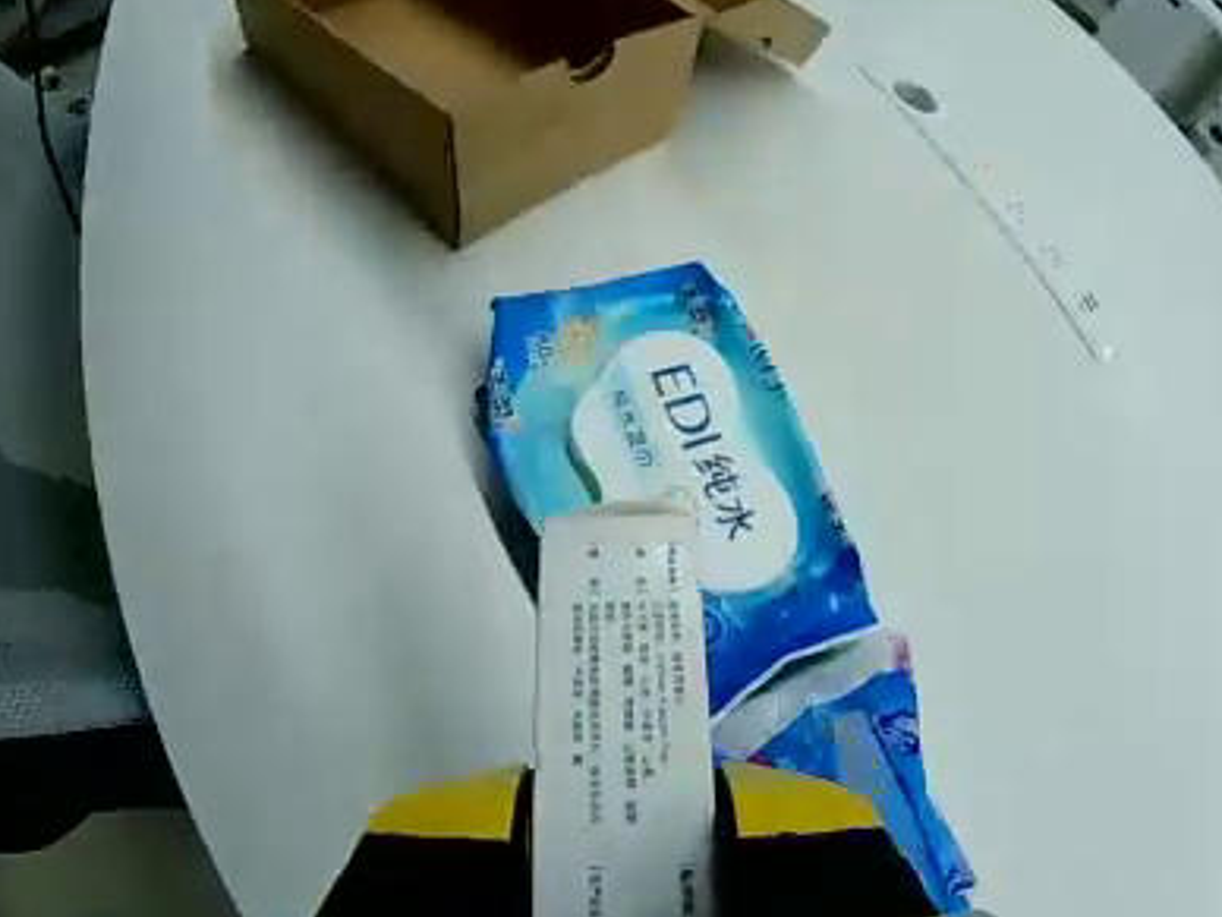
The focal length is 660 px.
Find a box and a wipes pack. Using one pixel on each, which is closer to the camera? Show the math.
Box: at (489, 26), depth ≈ 37.8 cm
Wipes pack: at (631, 389), depth ≈ 25.8 cm
Compare the depths: 25.8 < 37.8
Answer: wipes pack
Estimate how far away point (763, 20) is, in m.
0.299
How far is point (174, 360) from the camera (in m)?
0.269
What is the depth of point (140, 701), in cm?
22.2
